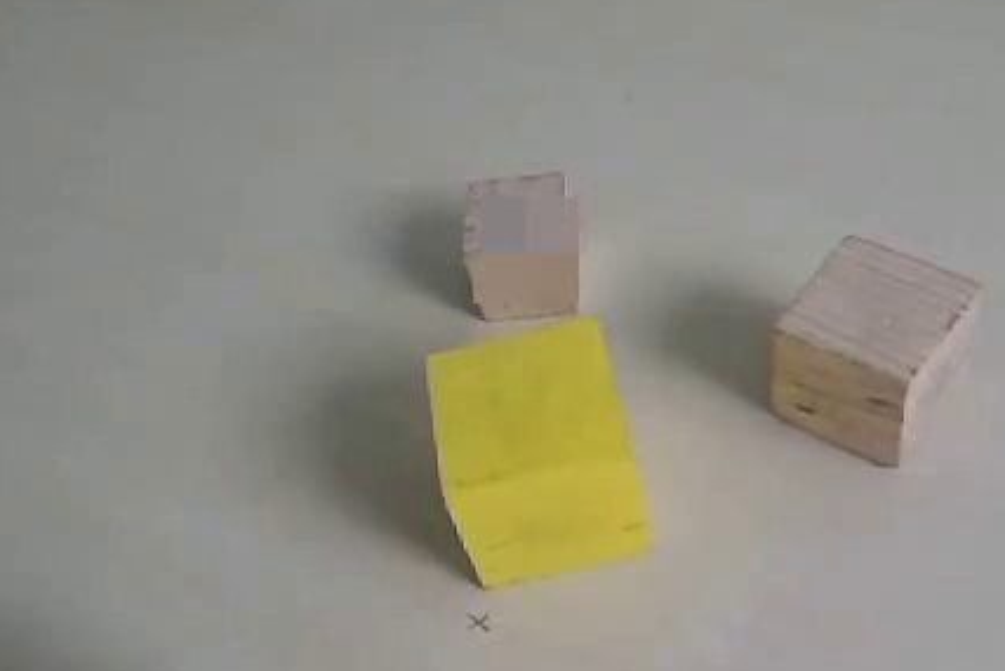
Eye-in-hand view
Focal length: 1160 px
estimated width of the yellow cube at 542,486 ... 5.9 cm
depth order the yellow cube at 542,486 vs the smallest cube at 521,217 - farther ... the smallest cube
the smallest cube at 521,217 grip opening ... 4.3 cm
